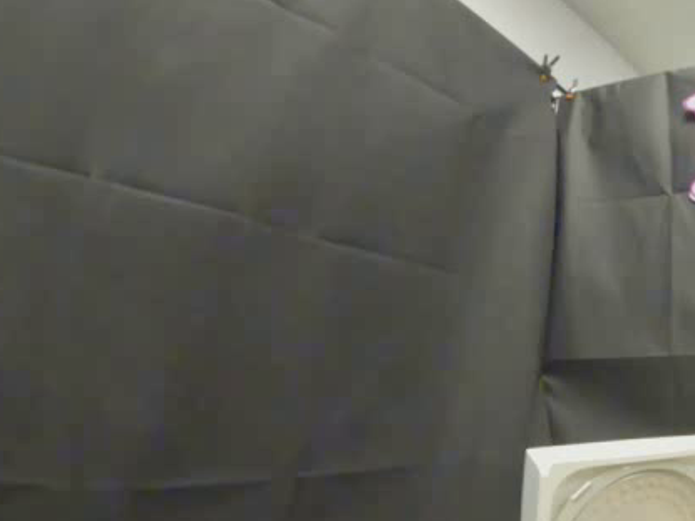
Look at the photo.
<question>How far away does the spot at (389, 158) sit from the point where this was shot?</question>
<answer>1026 millimetres, roughly.</answer>
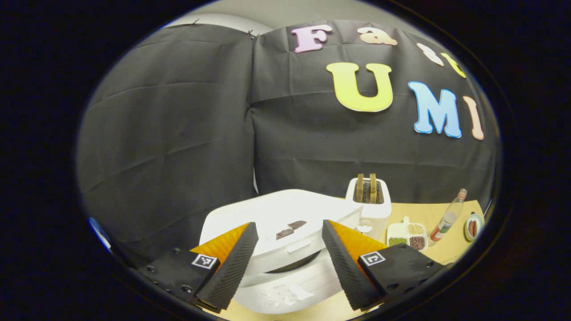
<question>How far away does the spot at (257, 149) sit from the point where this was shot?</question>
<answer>935 millimetres, roughly.</answer>
